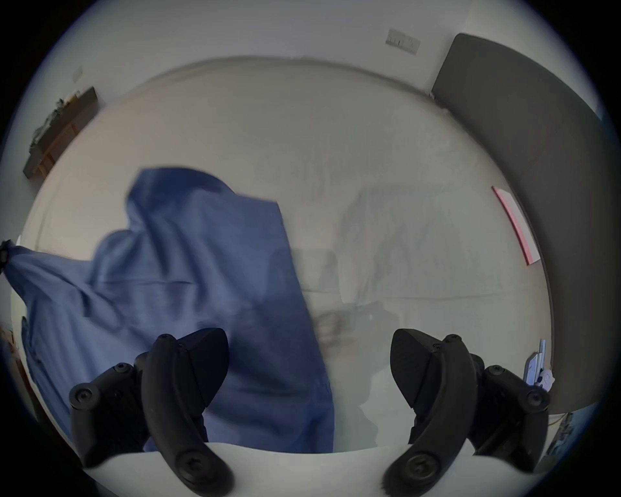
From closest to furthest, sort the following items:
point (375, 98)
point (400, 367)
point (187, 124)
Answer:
point (400, 367), point (187, 124), point (375, 98)

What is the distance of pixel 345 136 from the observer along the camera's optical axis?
237mm

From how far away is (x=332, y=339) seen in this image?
12.4 centimetres

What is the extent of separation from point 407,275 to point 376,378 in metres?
0.093

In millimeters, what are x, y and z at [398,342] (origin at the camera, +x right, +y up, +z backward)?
(53, -57, -94)

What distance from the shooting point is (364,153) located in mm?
223

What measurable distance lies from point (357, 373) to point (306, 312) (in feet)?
0.206

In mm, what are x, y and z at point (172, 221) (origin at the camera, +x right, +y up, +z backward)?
(-121, 24, -130)

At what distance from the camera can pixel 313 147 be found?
213 millimetres

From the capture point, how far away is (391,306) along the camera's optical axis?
0.459ft

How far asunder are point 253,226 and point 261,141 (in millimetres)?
143

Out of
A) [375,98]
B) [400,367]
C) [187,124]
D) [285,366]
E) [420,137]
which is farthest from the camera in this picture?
[375,98]

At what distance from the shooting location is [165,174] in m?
0.135

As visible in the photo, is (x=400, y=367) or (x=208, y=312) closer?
(x=400, y=367)

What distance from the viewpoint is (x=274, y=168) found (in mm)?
189

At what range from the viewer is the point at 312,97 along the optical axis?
11.69 inches

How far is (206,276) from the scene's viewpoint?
0.116 meters

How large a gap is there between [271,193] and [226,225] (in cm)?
6.0

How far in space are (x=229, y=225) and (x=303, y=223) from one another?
0.064 m

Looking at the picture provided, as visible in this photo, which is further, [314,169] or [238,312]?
[314,169]

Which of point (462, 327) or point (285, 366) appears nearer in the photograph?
point (285, 366)

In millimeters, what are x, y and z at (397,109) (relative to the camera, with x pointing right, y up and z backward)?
(221, 356, -346)

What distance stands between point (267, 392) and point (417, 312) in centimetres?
13.7
